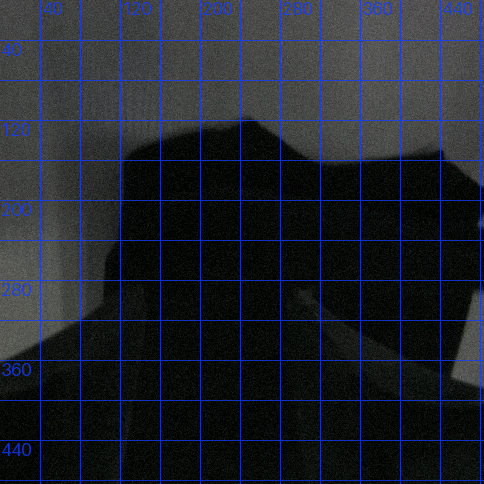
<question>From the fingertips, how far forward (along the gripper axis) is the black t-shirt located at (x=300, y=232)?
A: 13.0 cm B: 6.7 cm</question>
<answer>B</answer>
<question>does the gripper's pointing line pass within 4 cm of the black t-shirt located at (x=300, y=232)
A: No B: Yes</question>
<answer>A</answer>
